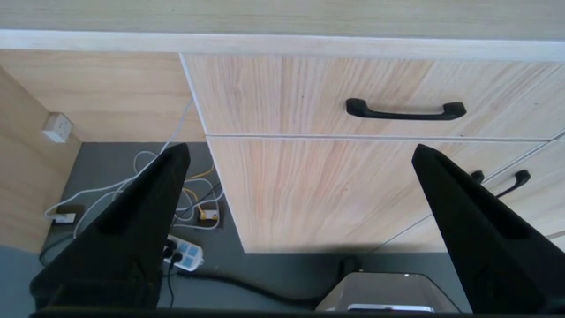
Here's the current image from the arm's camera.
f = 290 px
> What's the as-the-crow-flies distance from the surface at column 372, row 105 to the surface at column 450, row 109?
8.3cm
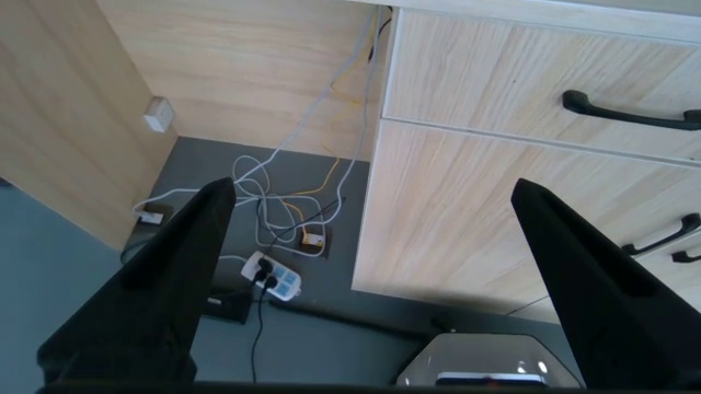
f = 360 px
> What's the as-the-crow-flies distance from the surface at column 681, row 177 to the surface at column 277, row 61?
79.5cm
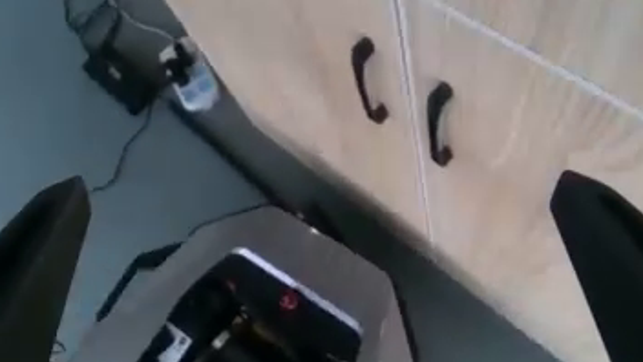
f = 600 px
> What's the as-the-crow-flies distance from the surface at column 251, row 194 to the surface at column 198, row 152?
14.5cm
